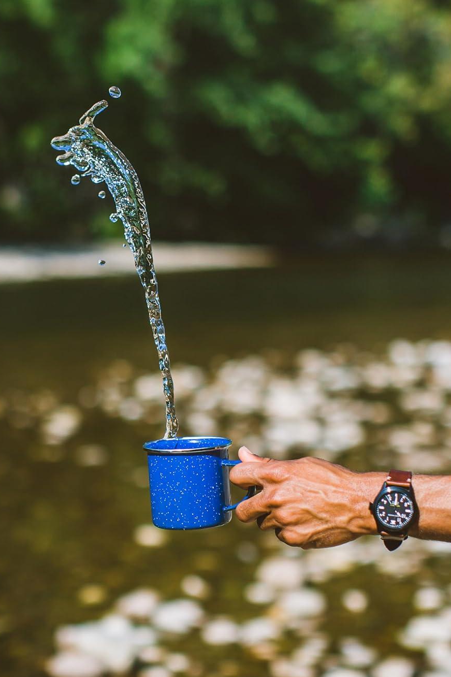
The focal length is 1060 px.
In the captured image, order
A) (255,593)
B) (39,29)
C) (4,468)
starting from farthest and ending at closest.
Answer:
(39,29), (4,468), (255,593)

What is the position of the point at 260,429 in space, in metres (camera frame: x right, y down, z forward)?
(0.22, 0.58, 6.82)

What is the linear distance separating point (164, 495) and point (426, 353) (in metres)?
8.63

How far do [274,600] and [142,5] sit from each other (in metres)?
25.3

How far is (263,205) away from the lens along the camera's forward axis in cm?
3559

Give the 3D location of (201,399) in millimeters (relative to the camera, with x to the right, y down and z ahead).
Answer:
(-177, 453, 7871)

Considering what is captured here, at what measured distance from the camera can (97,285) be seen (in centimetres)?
1980

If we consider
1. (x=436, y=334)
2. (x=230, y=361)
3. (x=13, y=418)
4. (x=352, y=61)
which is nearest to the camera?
(x=13, y=418)

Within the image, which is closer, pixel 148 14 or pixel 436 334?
pixel 436 334

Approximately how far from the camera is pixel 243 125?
31.8m

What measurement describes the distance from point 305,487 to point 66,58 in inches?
1031

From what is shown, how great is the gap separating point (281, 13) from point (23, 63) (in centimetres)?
1046

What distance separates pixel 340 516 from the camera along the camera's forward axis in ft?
6.37

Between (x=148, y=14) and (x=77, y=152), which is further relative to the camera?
(x=148, y=14)

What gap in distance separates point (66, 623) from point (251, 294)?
45.0 feet

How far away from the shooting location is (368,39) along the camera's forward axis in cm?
3881

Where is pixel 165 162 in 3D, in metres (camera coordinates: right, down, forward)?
(-1.80, -5.28, 31.82)

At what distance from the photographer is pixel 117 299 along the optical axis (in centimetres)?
1660

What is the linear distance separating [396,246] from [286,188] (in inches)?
214

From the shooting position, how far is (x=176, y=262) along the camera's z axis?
2647 cm

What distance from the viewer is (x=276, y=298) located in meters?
16.7

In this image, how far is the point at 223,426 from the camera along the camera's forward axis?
698 cm

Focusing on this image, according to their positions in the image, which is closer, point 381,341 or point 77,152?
point 77,152
